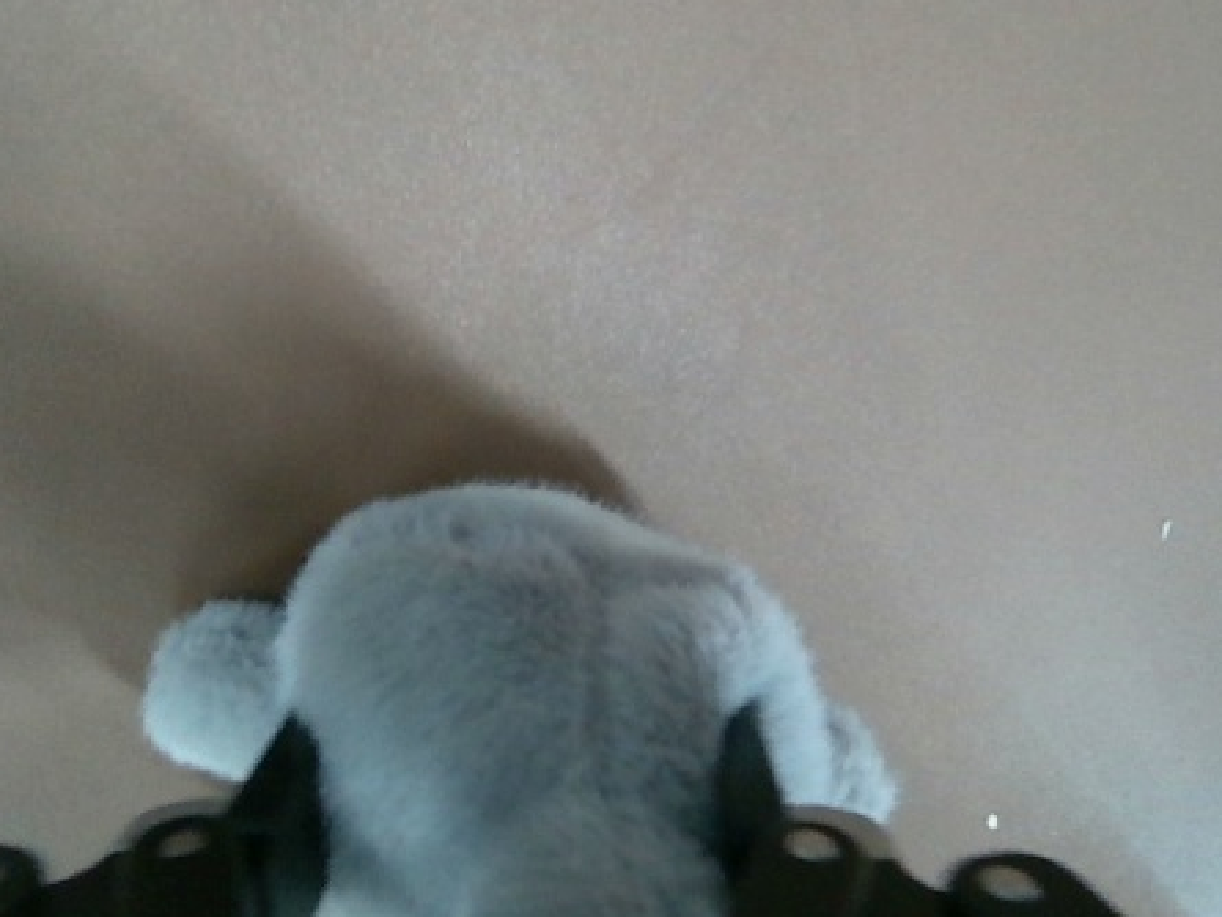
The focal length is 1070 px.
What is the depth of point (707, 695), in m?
0.131
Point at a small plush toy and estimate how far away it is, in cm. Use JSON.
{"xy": [517, 668], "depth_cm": 12.7}
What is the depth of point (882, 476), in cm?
20.8
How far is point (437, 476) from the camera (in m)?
0.172
